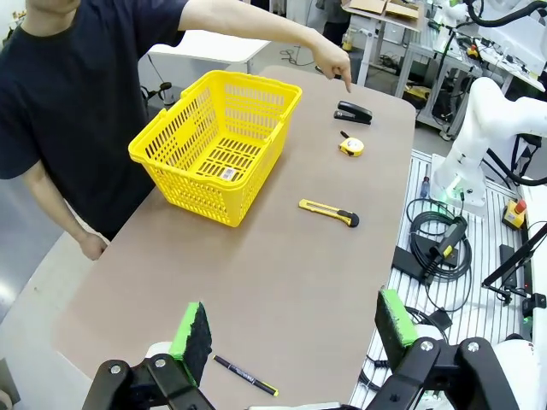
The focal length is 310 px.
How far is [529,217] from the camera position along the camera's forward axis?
804 mm

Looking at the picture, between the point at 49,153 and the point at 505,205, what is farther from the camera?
the point at 505,205

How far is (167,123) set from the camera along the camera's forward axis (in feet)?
2.08

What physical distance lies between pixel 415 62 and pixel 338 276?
109.48 inches

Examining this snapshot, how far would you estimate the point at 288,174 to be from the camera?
2.566ft

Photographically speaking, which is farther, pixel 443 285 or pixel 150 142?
pixel 443 285

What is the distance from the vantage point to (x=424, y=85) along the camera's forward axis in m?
2.48

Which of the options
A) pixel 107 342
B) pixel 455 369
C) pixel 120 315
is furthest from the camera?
pixel 120 315

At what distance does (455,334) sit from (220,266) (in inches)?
24.77

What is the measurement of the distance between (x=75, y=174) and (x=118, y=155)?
117mm

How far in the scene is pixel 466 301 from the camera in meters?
0.71

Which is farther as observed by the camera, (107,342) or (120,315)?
(120,315)

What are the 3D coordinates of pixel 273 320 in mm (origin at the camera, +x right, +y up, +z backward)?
(5, -216, -558)

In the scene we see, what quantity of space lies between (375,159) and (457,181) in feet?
1.07

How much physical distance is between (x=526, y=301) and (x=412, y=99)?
84.31 inches

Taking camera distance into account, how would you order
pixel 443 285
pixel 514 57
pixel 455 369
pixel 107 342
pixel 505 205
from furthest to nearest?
pixel 514 57 > pixel 505 205 > pixel 443 285 > pixel 107 342 > pixel 455 369

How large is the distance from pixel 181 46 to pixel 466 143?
1.26 metres

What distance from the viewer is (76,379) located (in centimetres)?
115.3

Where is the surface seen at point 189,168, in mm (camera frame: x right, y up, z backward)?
(-207, 95, -759)

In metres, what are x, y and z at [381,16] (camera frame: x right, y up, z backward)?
(0.783, 1.344, -1.805)

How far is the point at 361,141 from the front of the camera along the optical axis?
2.869 ft

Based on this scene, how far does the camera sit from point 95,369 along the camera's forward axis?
0.47 metres

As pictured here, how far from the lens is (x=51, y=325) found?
1.31 meters
